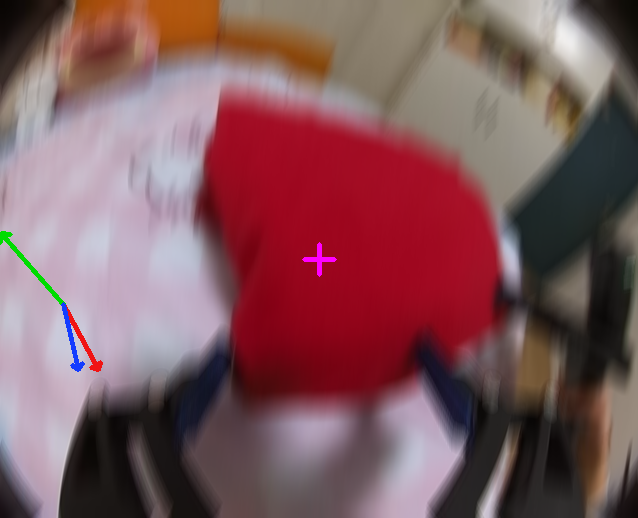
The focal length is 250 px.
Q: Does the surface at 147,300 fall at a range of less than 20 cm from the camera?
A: Yes
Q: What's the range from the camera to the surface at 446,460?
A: Approx. 14.0 cm
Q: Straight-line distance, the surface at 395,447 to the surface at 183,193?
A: Approx. 27.6 cm
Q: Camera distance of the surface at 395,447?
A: Approx. 13.5 cm
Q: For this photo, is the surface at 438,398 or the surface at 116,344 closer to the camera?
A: The surface at 438,398
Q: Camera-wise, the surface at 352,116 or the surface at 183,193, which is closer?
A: The surface at 183,193
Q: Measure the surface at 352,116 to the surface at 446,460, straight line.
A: Approx. 56.0 cm
